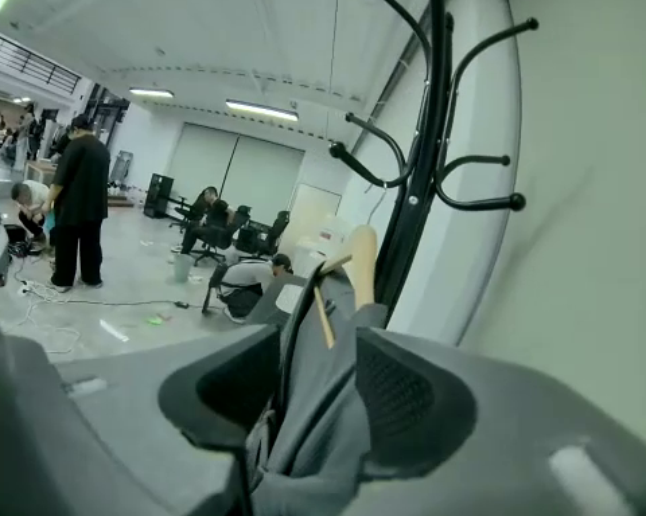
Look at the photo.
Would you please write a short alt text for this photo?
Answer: Gripper view of a busy indoor workspace
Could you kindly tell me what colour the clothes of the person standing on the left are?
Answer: The standing person's clothes are black.
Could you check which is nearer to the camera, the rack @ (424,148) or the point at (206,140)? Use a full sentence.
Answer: The nearer to the camera, of the rack @ (424,148) and the point at (206,140), is the rack @ (424,148).
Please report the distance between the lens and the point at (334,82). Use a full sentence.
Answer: The distance between the camera and the point at (334,82) comes out to 200 cm.
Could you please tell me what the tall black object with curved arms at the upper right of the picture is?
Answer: It is a coat rack.
